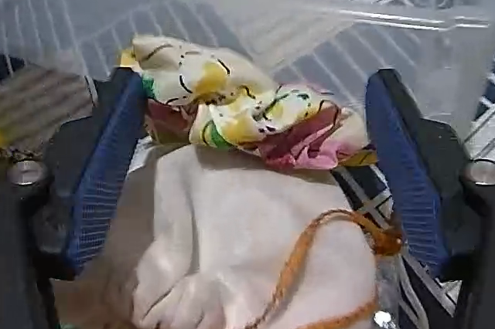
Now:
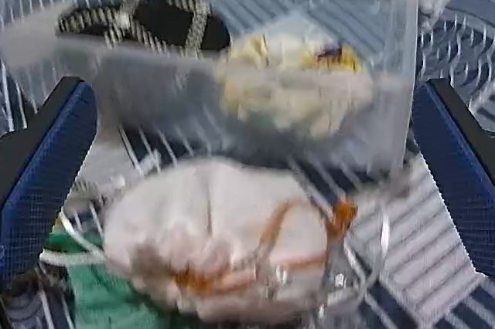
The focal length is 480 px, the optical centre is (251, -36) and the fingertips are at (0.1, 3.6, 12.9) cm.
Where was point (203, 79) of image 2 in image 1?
[200, 11]
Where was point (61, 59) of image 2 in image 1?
out of view
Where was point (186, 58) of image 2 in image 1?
out of view
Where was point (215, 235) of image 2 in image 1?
[203, 272]
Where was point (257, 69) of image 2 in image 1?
out of view
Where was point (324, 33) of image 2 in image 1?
out of view
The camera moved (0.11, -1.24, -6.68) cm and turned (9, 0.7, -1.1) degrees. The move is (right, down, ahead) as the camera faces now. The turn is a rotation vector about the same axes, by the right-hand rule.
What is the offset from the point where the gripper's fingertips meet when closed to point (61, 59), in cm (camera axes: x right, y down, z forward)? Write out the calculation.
In image 1: out of view, so can't triangulate
Estimated depth ≈ 24.1 cm
Right of the camera ≈ -10.2 cm
Down from the camera ≈ 5.1 cm
From the fingertips = (right, down, depth) − fingertips = (-10.2, 5.1, 24.1) − (0.1, 3.6, 12.9) = (-10.3, 1.5, 11.2) cm
Would closing now pinch that exact spot? no
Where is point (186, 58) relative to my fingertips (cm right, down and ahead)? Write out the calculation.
In image 1: out of view, so can't triangulate
Estimated depth ≈ 21.2 cm
Right of the camera = (x − centre x) × depth / focal length = (186 − 251) × 21.2 / 480 = -2.9 cm
Down from the camera = (y − centre y) × depth / focal length = (58 − (-36)) × 21.2 / 480 = 4.2 cm
From the fingertips = (right, down, depth) − fingertips = (-2.9, 4.2, 21.2) − (0.1, 3.6, 12.9) = (-3.0, 0.6, 8.3) cm
Would closing now pinch that exact spot? no
